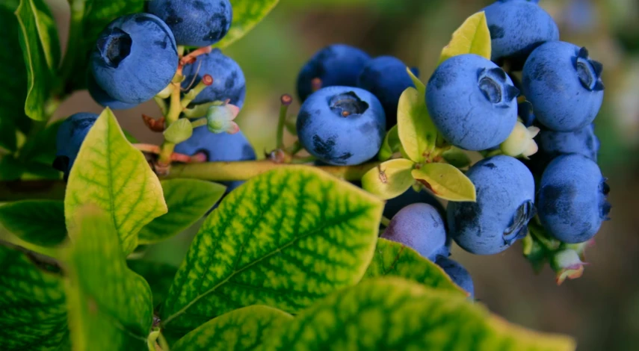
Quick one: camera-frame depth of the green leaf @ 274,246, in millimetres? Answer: 128 millimetres
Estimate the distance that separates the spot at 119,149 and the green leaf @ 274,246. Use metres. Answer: 0.026 metres
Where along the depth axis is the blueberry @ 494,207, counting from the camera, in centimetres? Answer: 14.6 centimetres
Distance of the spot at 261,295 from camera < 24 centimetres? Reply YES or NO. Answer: YES
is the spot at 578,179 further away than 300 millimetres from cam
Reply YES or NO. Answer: NO
